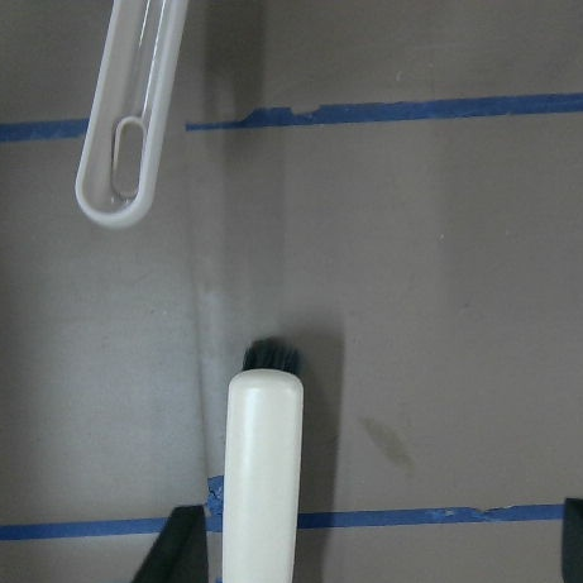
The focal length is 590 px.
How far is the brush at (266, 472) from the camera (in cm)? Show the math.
Actual size ≈ 4.0 cm
Opposite edges: (225, 471), (298, 474)
Size in pixels = √((298 − 225)² + (474 − 471)²) = 73 px
Distance from the camera = focal length × actual size / size in pixels = 590 × 4.0 / 73 = 32.3 cm
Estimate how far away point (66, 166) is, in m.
0.352
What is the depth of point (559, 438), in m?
0.370
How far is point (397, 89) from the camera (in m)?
0.342
